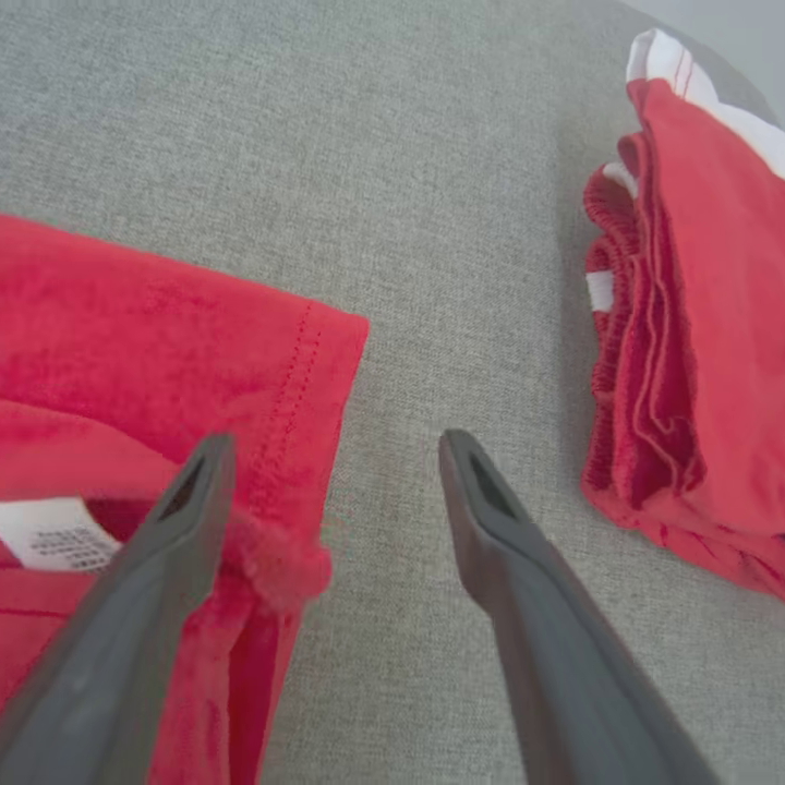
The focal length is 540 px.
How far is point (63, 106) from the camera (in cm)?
15.9
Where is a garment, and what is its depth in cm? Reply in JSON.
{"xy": [739, 257], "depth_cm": 16.0}
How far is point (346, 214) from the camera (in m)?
0.177
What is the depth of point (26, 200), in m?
0.148
